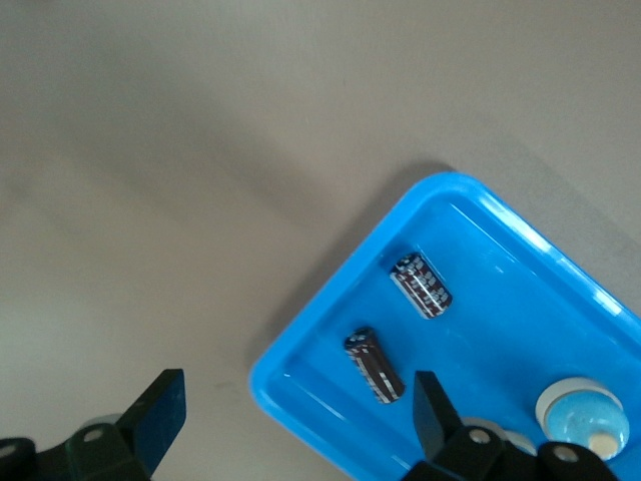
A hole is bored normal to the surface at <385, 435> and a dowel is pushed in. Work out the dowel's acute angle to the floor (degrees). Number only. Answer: 65
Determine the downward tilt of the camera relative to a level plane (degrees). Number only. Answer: 73
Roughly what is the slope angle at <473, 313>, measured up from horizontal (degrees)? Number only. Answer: 1
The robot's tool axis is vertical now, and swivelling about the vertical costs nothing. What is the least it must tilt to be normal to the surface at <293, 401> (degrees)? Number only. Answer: 64
